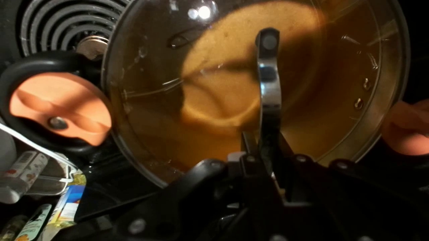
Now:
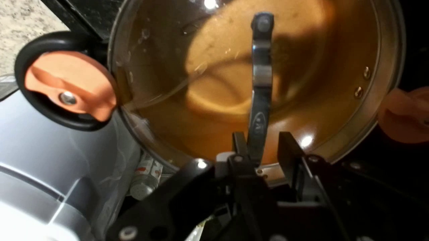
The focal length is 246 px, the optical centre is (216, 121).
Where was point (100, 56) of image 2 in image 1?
moved
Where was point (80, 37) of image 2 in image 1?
moved
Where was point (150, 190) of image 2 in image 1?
[15, 194]
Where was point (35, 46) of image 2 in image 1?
moved
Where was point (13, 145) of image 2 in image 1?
out of view
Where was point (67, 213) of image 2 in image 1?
out of view
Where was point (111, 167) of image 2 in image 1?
out of view
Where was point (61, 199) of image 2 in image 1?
out of view
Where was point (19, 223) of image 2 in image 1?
out of view
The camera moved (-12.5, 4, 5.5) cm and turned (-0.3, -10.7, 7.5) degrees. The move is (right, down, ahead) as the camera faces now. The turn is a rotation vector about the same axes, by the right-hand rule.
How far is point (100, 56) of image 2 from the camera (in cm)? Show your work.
Match in image 1: it moved, so can't triangulate
Depth ~ 18.1 cm
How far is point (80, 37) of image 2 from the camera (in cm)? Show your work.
Match in image 1: it moved, so can't triangulate
Depth ~ 17.0 cm
